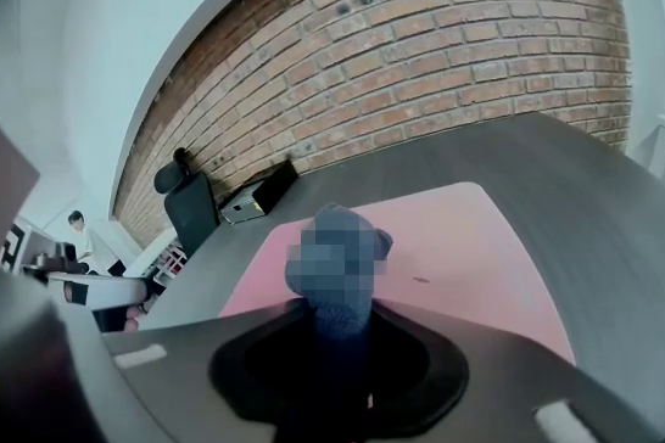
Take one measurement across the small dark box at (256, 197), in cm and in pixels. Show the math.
Real span ≈ 29.9 cm
Opposite edges: (229, 221), (291, 166)
Apparent span = √((291 − 229)² + (221 − 166)²) = 83 px
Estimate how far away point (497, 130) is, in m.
0.386
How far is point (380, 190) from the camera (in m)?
0.387
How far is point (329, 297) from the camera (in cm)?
8.6
